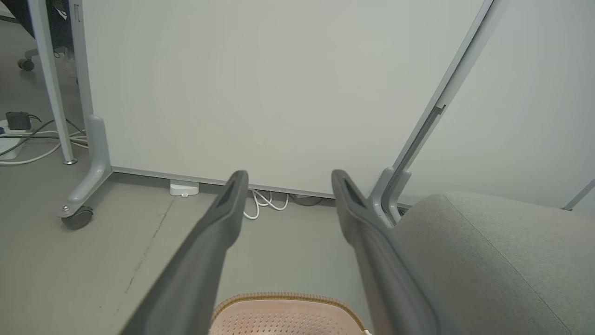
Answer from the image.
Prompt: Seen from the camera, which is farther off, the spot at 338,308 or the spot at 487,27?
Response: the spot at 487,27

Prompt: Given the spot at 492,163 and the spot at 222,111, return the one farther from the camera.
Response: the spot at 492,163

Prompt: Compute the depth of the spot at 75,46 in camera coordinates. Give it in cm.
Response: ~51.4 centimeters

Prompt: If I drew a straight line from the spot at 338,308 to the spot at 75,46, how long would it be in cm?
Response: ~84.1 centimeters

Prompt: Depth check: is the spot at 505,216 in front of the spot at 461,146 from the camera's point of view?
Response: yes

